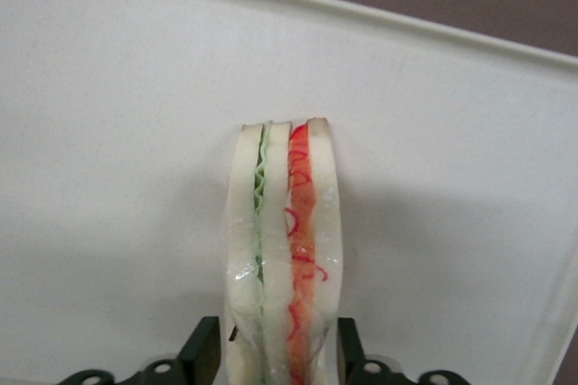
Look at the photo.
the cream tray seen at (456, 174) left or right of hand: Right.
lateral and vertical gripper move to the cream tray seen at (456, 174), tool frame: Right 9.8 cm, then up 6.7 cm.
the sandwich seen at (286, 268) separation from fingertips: 3.4 cm.
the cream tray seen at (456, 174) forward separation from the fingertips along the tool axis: 5.9 cm.
